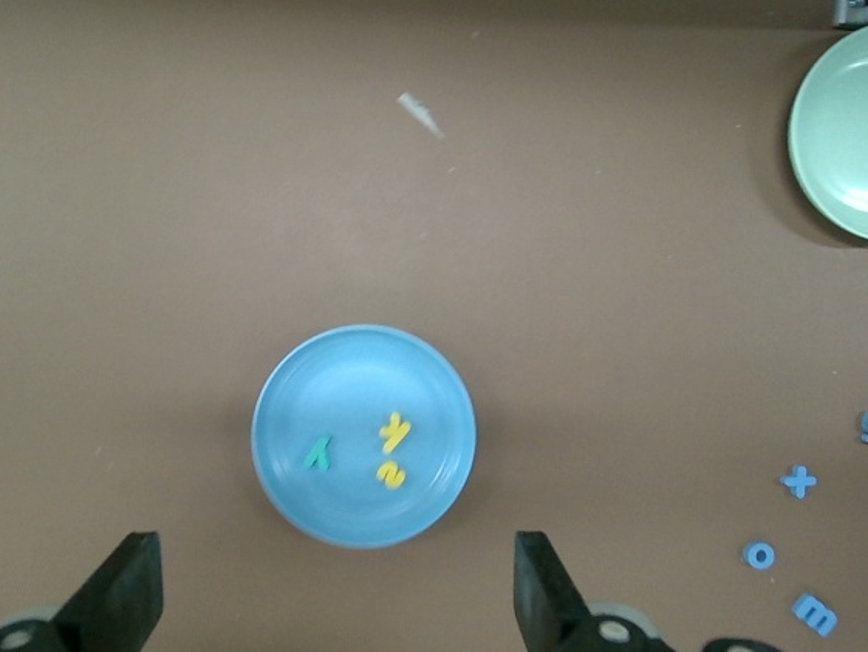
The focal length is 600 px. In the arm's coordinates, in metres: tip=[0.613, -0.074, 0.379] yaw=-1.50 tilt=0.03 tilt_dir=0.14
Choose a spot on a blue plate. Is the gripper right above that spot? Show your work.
Blue plate: at (342, 387)
Where the gripper would land: (368, 364)
Error right in the picture ≈ -0.024 m
Error up in the picture ≈ -0.021 m
Picture right, in the arm's axes = (cos(yaw), sin(yaw)) = (cos(-1.50), sin(-1.50)) = (0.071, -0.997)
Picture up, in the arm's axes = (-sin(yaw), cos(yaw)) = (0.997, 0.071)
Move = error right · picture right + error up · picture up = -0.024 · (0.071, -0.997) + (-0.021) · (0.997, 0.071) = (-0.023, 0.022) m
Goal = tip + move = (0.613, -0.074) + (-0.023, 0.022) = (0.590, -0.052) m
Length of the move = √((-0.023)² + 0.022²) = 0.032 m
Lined up (within 0.02 m)? 0.032 ≥ 0.02, so no
